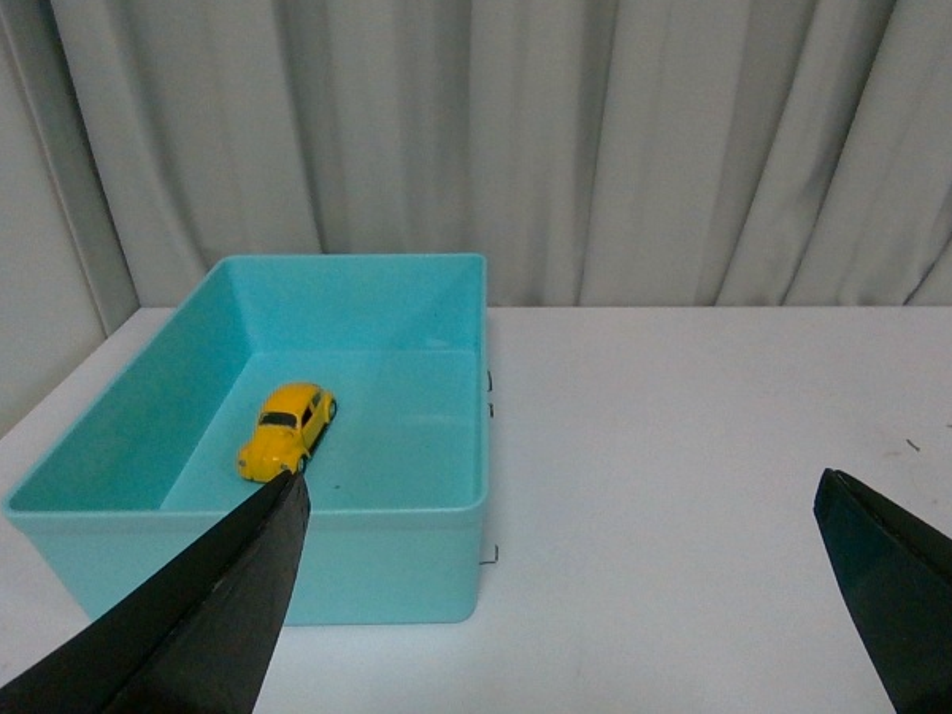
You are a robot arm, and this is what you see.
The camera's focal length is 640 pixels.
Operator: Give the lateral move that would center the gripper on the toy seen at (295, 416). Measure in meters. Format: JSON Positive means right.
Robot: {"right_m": -0.152}
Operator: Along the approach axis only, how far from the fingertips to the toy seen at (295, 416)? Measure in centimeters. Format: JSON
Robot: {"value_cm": 29.3}
